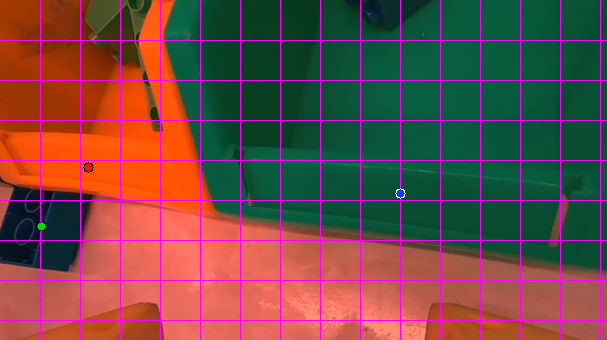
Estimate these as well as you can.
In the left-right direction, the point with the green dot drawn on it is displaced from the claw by 120 millimeters left.
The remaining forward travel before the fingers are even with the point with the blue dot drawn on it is 36 millimeters.
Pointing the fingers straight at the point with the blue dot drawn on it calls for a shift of 30 millimeters right and 13 millimeters up.
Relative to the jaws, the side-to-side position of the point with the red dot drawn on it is 84 millimeters left.
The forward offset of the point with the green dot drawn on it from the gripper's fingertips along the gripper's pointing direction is 100 millimeters.
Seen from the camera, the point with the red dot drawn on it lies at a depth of 173 millimeters.
